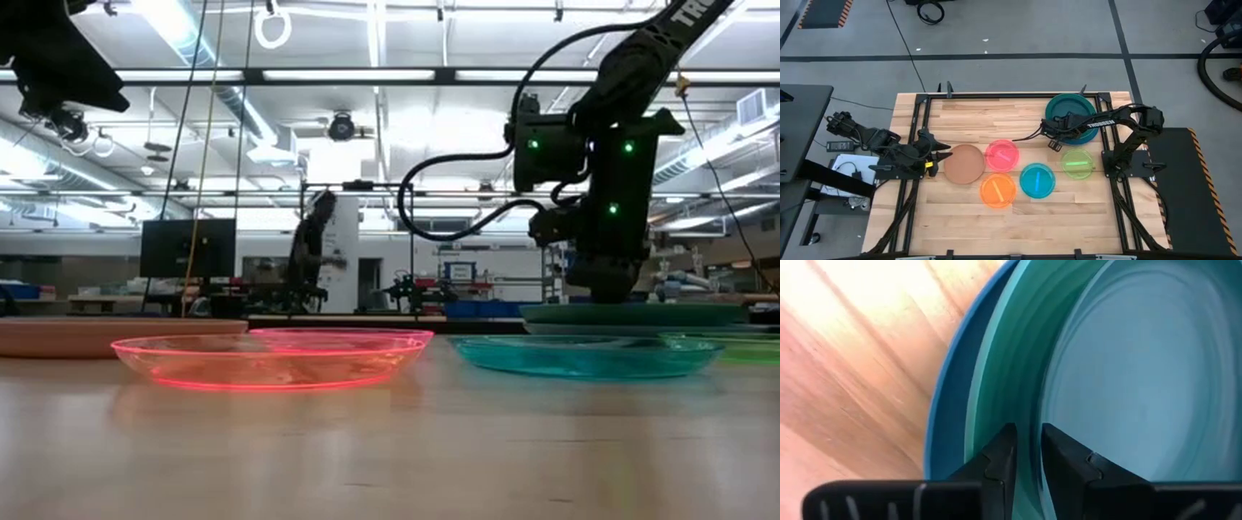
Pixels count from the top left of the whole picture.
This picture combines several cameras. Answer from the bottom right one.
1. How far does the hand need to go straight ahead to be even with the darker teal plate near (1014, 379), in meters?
0.012 m
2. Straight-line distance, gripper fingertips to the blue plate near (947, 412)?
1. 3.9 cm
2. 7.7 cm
1
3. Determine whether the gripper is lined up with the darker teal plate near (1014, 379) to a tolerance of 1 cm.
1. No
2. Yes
1
